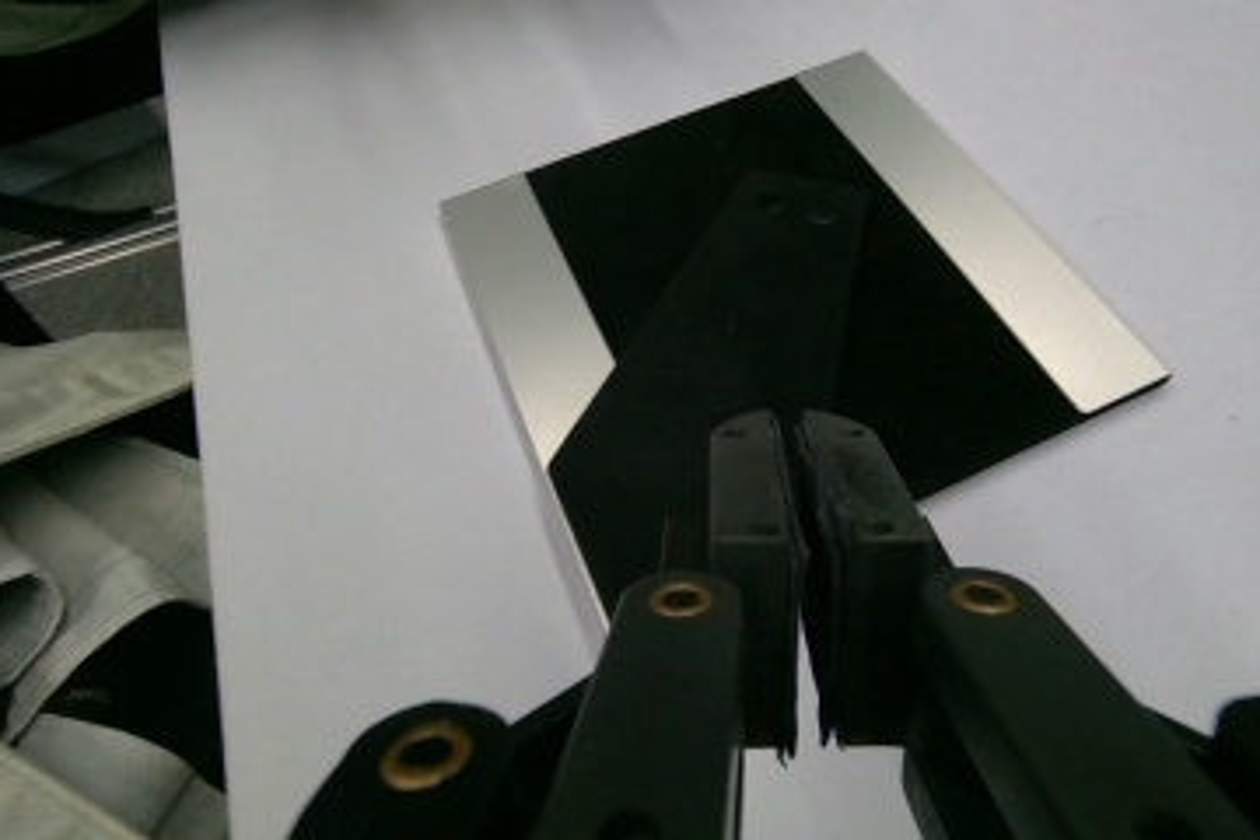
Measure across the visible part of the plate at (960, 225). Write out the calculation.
Physical size ≈ 16.1 cm
Edge pixels: (521, 407), (1031, 224)
Size in the image = √((1031 - 521)² + (407 - 224)²) = 542 px
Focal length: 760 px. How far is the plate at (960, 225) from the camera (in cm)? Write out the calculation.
Distance = focal length × physical size / size in the image = 760 × 16.1 / 542 = 22.6 cm
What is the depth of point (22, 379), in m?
0.295
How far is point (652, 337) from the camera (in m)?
0.205
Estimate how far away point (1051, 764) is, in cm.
5.0
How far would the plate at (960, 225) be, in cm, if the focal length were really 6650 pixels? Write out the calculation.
Distance = focal length × physical size / size in the image = 6650 × 16.1 / 542 = 197.5 cm
